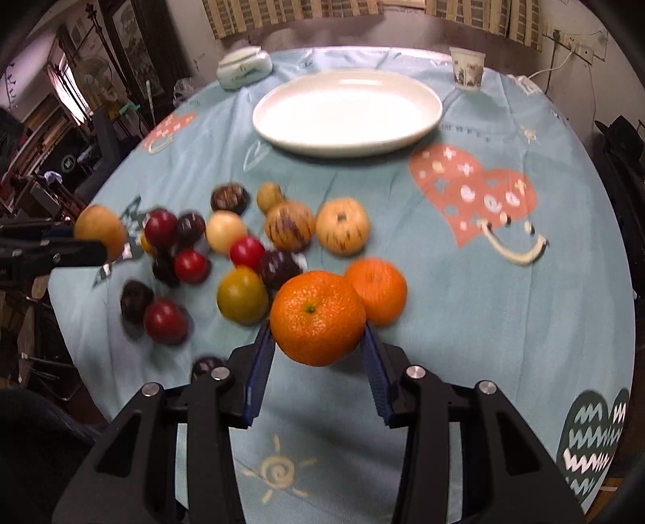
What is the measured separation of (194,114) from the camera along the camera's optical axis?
0.419 meters

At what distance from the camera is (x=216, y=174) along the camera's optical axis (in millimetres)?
285

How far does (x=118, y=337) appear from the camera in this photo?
19.0 cm

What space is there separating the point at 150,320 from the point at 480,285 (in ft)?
0.868

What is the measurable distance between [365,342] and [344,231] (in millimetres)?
92

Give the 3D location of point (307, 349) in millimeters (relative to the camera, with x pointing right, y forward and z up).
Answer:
(-5, 102, -37)

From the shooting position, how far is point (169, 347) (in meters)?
0.181

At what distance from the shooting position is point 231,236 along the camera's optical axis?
20.3 cm

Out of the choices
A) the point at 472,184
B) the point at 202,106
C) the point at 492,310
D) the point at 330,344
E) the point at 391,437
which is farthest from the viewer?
the point at 202,106

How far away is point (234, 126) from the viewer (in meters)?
0.328

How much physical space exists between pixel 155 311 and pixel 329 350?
15.1cm

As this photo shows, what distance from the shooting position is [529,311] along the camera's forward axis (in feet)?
0.469

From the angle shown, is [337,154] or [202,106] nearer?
[337,154]

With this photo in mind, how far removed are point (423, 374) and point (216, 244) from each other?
0.190m

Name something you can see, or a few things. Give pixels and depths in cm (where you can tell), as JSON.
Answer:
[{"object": "pale lidded dish", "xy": [244, 66], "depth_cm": 40.0}, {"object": "paper cup", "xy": [466, 73]}, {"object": "blue patterned tablecloth", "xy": [463, 302], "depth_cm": 16.3}, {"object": "white oval plate", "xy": [346, 111], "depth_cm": 30.0}]

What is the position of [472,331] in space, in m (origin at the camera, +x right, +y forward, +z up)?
(0.111, 0.150, -0.049)

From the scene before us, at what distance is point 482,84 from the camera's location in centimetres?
32.0

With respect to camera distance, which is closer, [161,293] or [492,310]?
[492,310]
